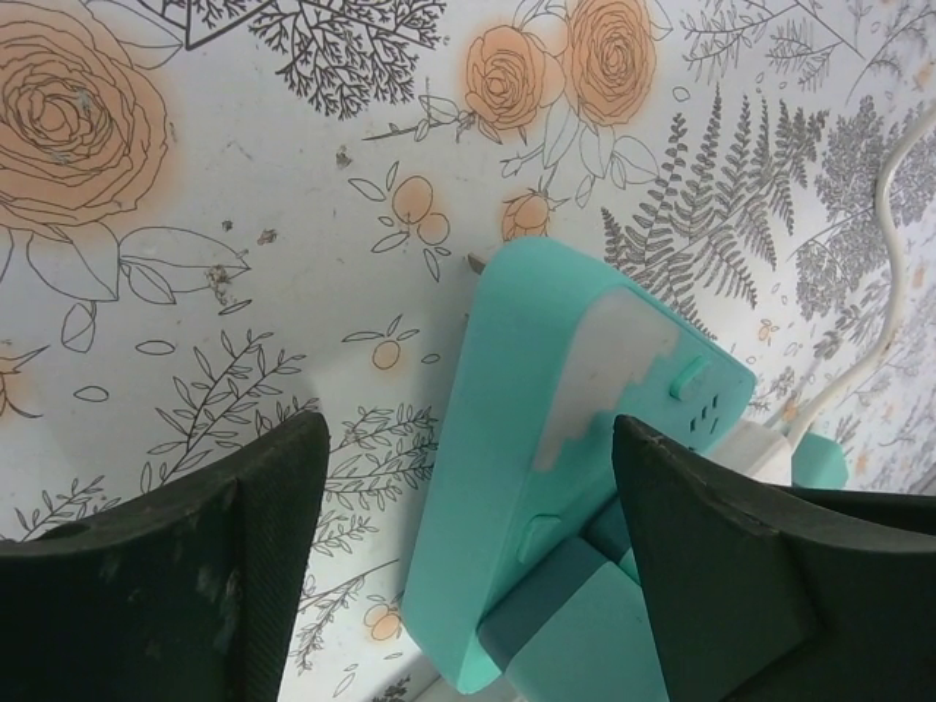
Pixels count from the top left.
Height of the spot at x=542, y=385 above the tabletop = 1.8 in.
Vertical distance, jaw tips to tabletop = 1.0 in.
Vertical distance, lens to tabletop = 5.4 in.
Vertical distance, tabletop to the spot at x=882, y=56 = 0.0 in.
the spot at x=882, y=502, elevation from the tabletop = 3.7 in.
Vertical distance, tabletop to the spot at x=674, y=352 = 1.7 in.
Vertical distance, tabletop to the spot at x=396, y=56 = 0.0 in.
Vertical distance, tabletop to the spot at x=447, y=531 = 0.9 in.
